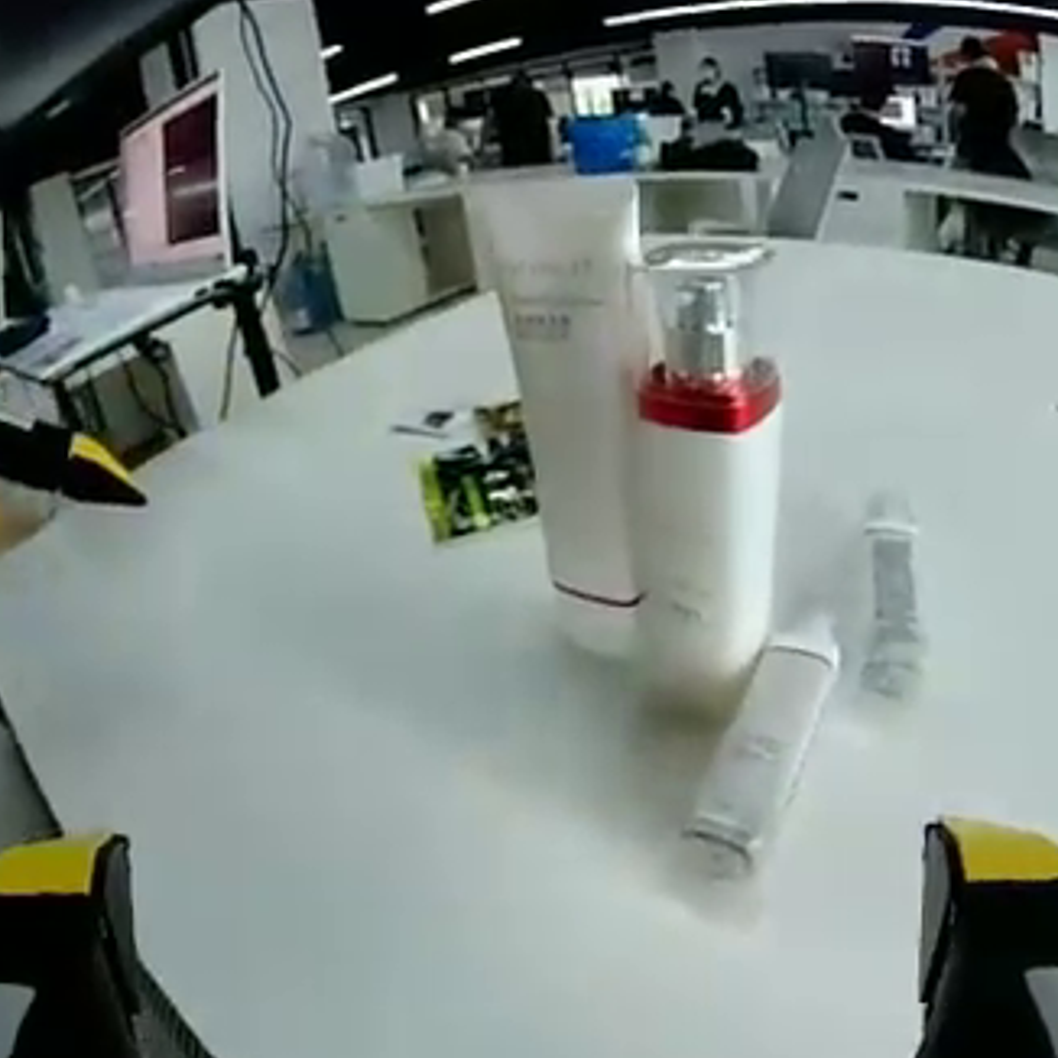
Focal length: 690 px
I'm about to grab the tall white bottle seen at <705, 468>. How wide is it?
Answer:
~4.5 cm
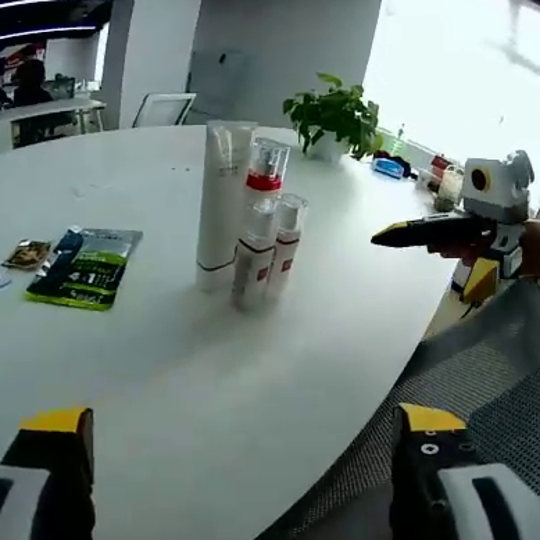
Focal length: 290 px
I'm about to grab the small bottle seen at <254, 257>. How wide is it?
Answer:
~3.7 cm
